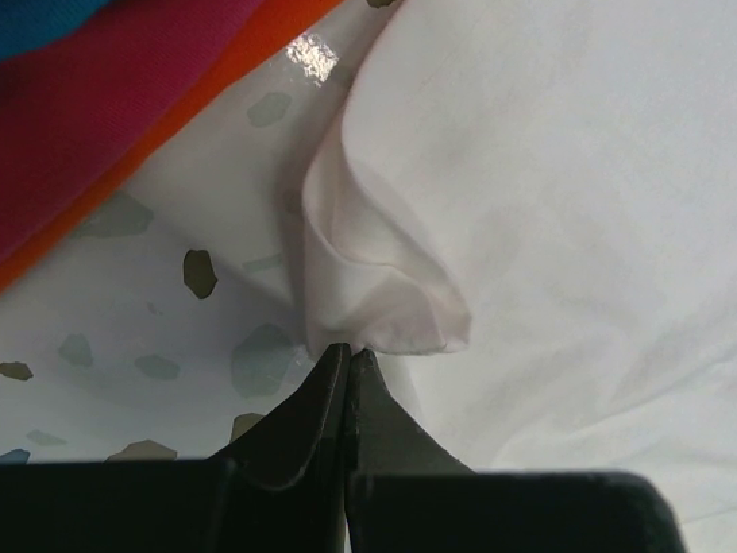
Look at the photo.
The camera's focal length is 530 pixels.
Which is further into the scene, the point at (613, 287) or the point at (176, 397)? Use a full sentence. Answer: In this photo, of the point at (613, 287) and the point at (176, 397), the more distant one is the point at (613, 287).
What's the z-distance of the point at (721, 189) from the camera (cm)? Use a full sentence. Answer: In camera coordinates, the point at (721, 189) has a depth of 18.6 cm.
i need the depth for the point at (328, 463)
Measure in cm. Use a full sentence. Answer: The depth of the point at (328, 463) is 7.8 cm.
Depth to the point at (352, 157), please. Measure in cm. Use a full sentence. Answer: Seen from the camera, the point at (352, 157) lies at a depth of 13.9 cm.
Can you tell how far the point at (456, 448) is from the camera (cm)? Use a full sentence. Answer: The point at (456, 448) has a depth from the camera of 18.9 cm.
is the camera less than 8 cm away from the point at (138, 248) Answer: No.
